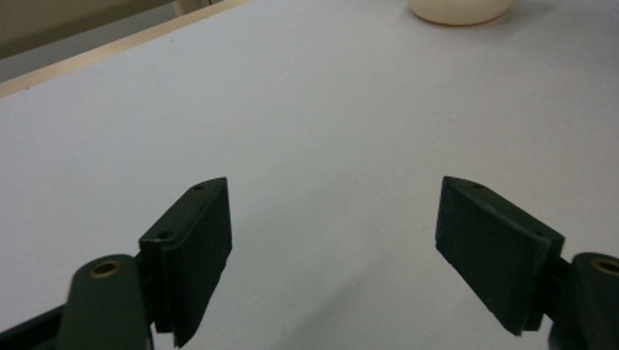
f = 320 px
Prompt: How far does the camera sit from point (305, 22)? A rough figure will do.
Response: 35 centimeters

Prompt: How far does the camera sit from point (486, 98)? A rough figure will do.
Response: 24 centimeters

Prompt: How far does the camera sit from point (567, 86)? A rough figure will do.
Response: 24 centimeters

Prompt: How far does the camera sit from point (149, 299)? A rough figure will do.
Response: 7 centimeters

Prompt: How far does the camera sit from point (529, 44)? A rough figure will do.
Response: 29 centimeters

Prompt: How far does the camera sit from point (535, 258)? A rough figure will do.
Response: 7 centimeters

